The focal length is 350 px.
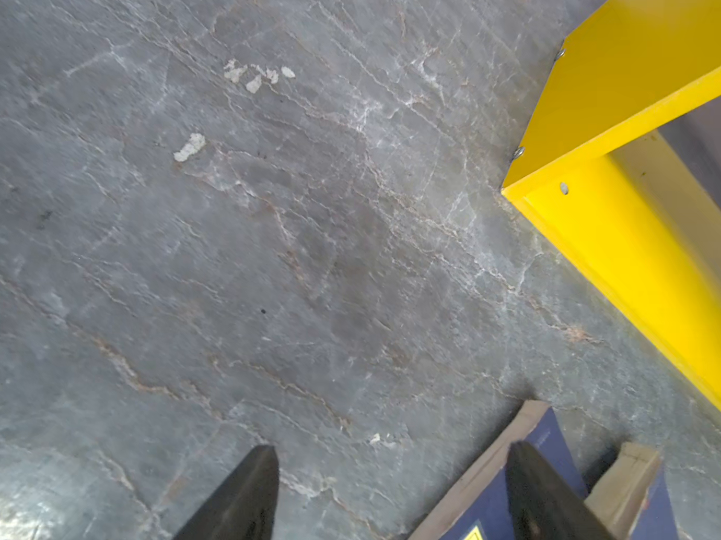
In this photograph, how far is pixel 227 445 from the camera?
15.7 cm

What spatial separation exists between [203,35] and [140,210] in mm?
94

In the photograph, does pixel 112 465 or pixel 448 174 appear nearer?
pixel 112 465

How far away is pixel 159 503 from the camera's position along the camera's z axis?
14.4 centimetres

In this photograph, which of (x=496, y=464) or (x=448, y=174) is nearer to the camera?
(x=496, y=464)

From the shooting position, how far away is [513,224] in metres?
0.249

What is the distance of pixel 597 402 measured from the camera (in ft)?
0.816

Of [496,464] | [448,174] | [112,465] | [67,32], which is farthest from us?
[448,174]

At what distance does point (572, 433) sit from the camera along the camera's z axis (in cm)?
23.4

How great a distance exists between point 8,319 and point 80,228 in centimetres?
3.8

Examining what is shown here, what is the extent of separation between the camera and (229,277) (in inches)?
6.67

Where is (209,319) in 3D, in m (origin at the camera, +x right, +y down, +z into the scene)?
(-0.066, 0.020, 0.163)

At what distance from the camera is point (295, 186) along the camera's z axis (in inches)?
7.50

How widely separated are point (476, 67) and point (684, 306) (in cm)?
27.3

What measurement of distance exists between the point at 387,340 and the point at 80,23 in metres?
0.199

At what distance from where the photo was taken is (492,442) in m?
0.208

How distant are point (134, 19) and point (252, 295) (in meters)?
0.135

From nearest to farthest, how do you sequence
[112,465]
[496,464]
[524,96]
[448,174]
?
1. [112,465]
2. [496,464]
3. [448,174]
4. [524,96]

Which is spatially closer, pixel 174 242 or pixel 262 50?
pixel 174 242

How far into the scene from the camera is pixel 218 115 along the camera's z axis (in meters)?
0.182

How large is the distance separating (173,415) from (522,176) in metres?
0.236

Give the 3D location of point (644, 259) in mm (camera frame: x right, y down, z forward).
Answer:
(246, -9, 287)

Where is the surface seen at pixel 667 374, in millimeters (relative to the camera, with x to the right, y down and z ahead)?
(269, 85, 289)
